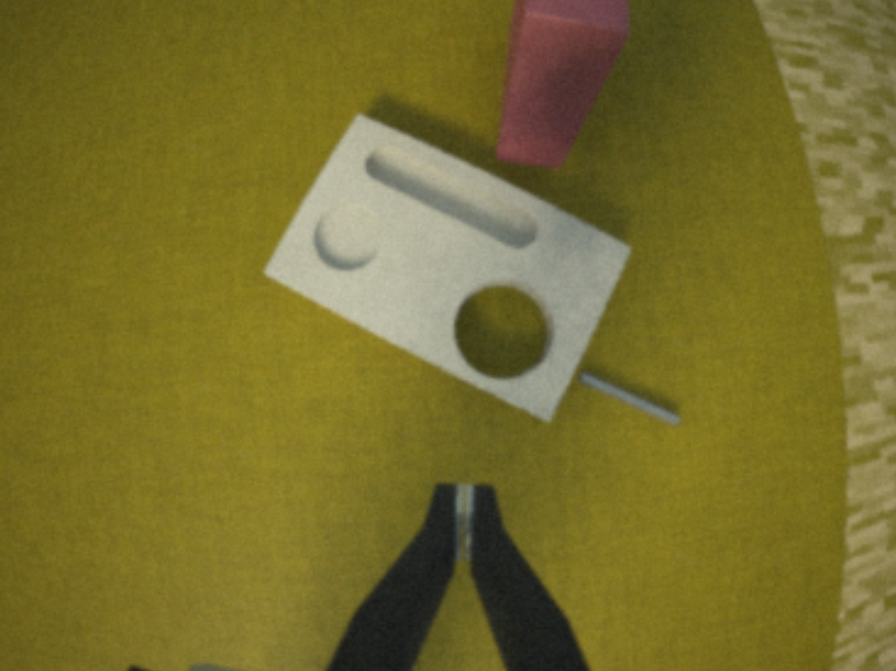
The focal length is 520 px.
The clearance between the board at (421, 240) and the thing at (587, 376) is 0.007 meters.
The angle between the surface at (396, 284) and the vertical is 90°.
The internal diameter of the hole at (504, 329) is 0.047 meters.
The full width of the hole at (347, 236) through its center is 0.034 meters.
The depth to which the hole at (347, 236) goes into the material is 0.005 meters.
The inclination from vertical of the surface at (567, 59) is 0°.
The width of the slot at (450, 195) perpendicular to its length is 0.019 meters.
